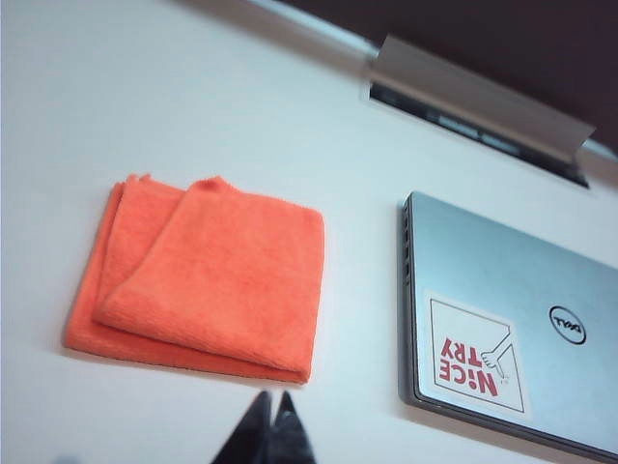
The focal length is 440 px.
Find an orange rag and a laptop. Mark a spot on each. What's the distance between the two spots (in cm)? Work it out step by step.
Orange rag: at (203, 277), depth ≈ 31.3 cm
Laptop: at (509, 316), depth ≈ 39.3 cm
Offset across the image ≈ 25.6 cm
Depth offset = 39.3 - 31.3 = 8.0 cm
Total distance = sqrt(offset across the image^2 + depth offset^2) = sqrt(25.6^2 + 8.0^2) = 26.8 cm
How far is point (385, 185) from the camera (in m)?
0.49
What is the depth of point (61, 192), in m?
0.33
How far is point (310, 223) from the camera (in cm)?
38.5
